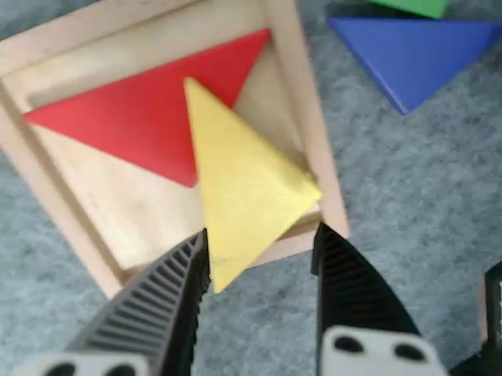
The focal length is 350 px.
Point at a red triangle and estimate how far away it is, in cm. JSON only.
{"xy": [133, 117], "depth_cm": 14.0}
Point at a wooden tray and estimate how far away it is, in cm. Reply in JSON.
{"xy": [121, 215], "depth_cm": 16.3}
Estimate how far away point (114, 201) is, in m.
0.160
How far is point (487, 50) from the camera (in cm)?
12.9
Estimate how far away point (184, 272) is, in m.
0.103
